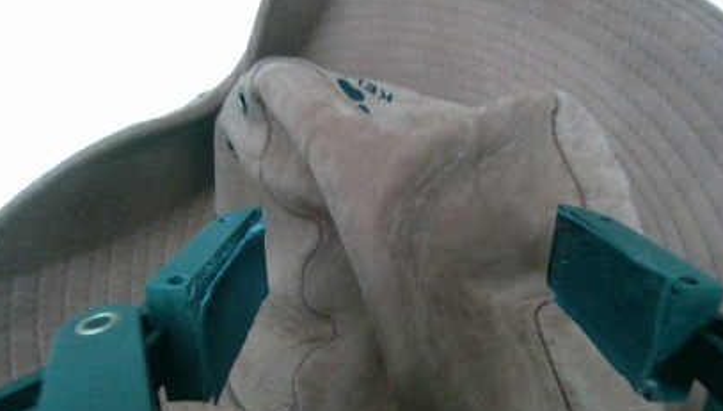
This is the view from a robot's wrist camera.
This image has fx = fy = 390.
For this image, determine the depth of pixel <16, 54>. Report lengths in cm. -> It's 23.9cm away.
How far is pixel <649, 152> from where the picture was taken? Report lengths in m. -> Approximately 0.178m.
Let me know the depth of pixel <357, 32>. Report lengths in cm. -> The depth is 21.4cm.
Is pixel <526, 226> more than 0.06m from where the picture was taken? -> Yes
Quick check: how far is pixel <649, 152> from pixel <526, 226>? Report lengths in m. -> Close to 0.129m.
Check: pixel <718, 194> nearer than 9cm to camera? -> No
